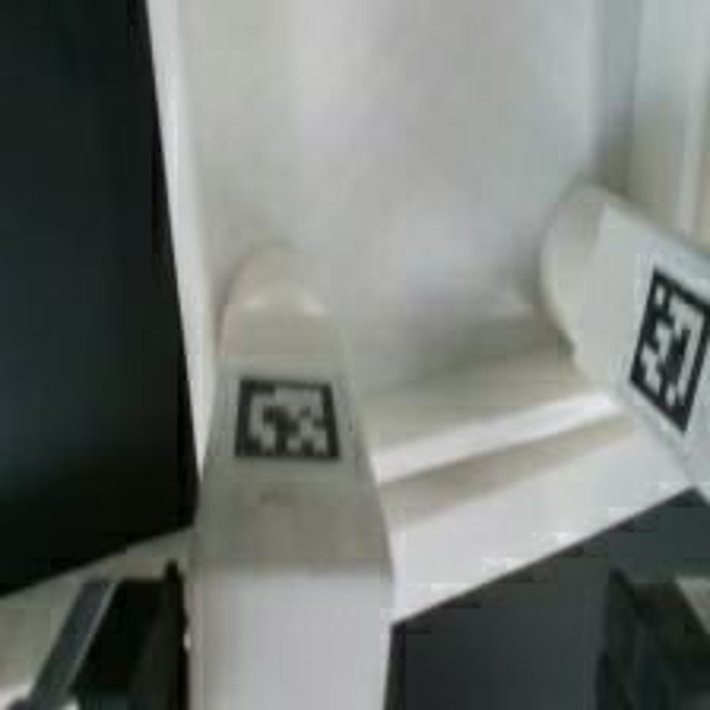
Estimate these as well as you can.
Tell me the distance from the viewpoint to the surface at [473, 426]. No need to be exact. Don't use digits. Seven inches
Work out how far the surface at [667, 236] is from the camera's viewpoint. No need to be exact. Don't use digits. Six inches
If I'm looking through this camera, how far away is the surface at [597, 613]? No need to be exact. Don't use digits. Ten inches
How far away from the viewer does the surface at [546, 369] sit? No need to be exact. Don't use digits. Eight inches
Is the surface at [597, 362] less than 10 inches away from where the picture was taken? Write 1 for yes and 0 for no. 1
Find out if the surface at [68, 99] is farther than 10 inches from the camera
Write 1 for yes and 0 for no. 0
